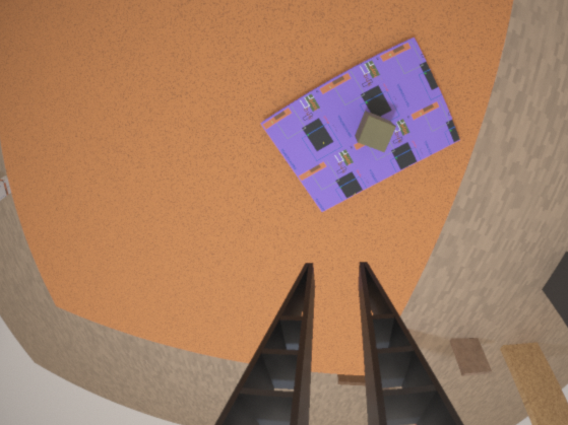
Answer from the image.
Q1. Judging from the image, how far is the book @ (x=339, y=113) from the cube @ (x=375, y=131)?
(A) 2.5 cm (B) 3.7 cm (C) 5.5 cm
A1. C

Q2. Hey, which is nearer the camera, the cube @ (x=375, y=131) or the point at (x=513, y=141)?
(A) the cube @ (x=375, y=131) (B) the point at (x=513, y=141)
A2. A

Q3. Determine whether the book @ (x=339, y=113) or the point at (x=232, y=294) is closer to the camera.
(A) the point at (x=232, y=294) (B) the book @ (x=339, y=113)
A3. B

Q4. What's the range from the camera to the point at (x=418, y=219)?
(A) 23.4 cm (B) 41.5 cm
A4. B

